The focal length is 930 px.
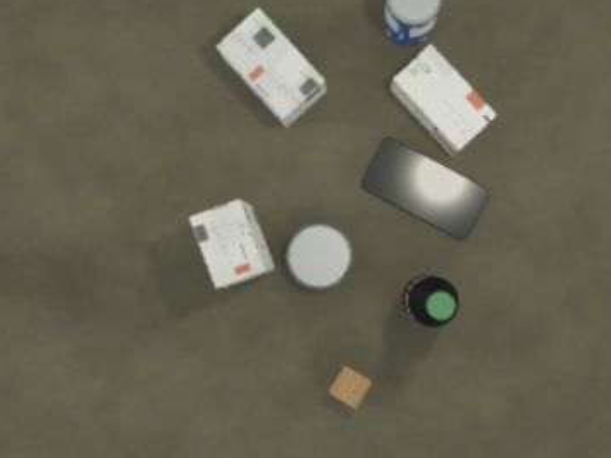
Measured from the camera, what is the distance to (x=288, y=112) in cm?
116.7

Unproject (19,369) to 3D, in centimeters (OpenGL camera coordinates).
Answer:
(-37.6, -18.6, -124.9)

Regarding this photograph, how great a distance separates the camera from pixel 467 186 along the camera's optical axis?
1218mm

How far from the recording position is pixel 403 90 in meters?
1.16

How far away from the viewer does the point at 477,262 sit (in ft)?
4.01

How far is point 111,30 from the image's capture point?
4.125ft

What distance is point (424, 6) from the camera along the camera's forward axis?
111.5 cm

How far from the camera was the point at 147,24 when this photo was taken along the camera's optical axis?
4.118 feet

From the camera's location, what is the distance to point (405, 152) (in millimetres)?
1224

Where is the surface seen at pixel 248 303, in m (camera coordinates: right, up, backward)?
(-0.075, -0.100, -1.236)
